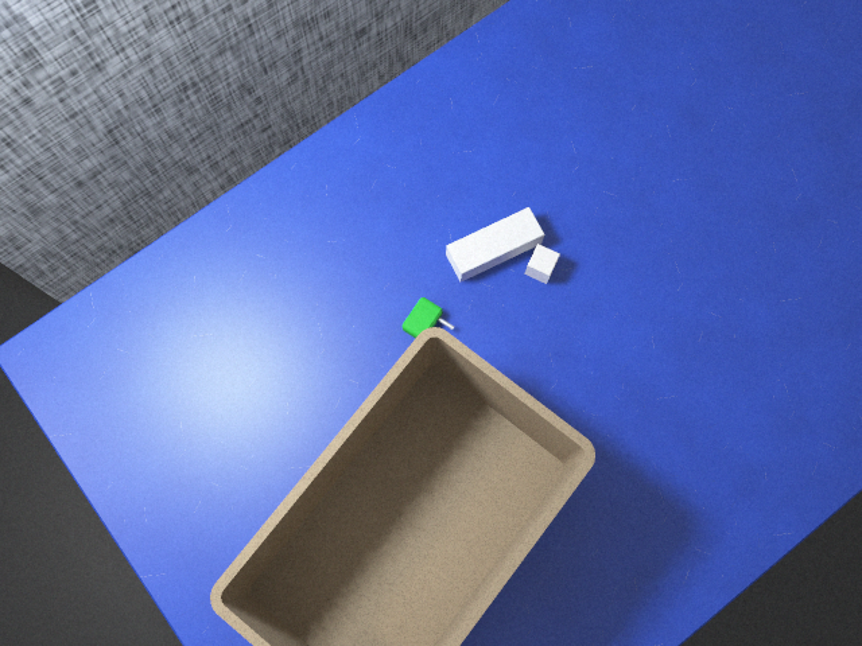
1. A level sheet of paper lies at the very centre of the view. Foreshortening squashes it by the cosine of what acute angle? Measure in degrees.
15 deg.
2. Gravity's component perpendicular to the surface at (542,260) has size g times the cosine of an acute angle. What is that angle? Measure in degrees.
0 deg.
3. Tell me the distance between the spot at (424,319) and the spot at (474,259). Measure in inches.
3.1 inches.
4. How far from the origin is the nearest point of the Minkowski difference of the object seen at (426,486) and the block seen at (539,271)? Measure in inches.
4.9 inches.
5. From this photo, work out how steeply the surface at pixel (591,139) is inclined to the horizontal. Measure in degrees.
0 deg.
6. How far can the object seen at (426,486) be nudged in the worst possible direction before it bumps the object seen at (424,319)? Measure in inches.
0.5 inches.
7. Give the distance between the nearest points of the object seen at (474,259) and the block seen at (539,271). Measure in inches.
0.2 inches.
